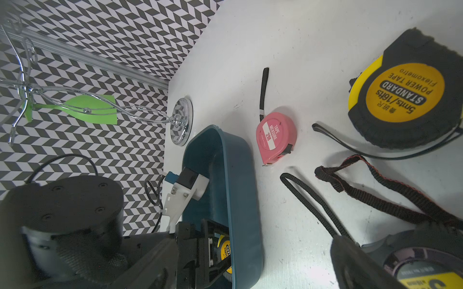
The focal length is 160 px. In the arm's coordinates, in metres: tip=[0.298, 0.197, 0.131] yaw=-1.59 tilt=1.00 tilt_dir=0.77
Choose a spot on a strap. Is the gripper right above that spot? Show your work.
Strap: pixel (428, 209)
Going straight down, the gripper lands at: (326, 215)
Error right in the image ≈ 0.075 m
Error up in the image ≈ 0.015 m
Image right, in the arm's axes = (cos(yaw), sin(yaw)) = (cos(-1.59), sin(-1.59)) = (-0.019, -1.000)
Image up, in the arm's axes = (-sin(yaw), cos(yaw)) = (1.000, -0.019)
Move = error right * image right + error up * image up = 0.075 * (-0.019, -1.000) + 0.015 * (1.000, -0.019) = (0.014, -0.075) m
New position = tip + move = (0.298, 0.197) + (0.014, -0.075) = (0.312, 0.122) m
Length of the move = sqrt(0.014^2 + (-0.075)^2) = 0.076 m
Lined up (within 0.02 m)? 0.076 >= 0.02, so no
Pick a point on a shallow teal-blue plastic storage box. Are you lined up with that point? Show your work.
Shallow teal-blue plastic storage box: pixel (217, 155)
Going straight down, the gripper lands at: (326, 215)
Error right in the image ≈ -0.212 m
Error up in the image ≈ 0.081 m
Image right, in the arm's axes = (cos(yaw), sin(yaw)) = (cos(-1.59), sin(-1.59)) = (-0.019, -1.000)
Image up, in the arm's axes = (-sin(yaw), cos(yaw)) = (1.000, -0.019)
Move = error right * image right + error up * image up = -0.212 * (-0.019, -1.000) + 0.081 * (1.000, -0.019) = (0.085, 0.210) m
New position = tip + move = (0.298, 0.197) + (0.085, 0.210) = (0.383, 0.407) m
Length of the move = sqrt(0.085^2 + 0.210^2) = 0.227 m
Lined up (within 0.02 m)? 0.227 >= 0.02, so no
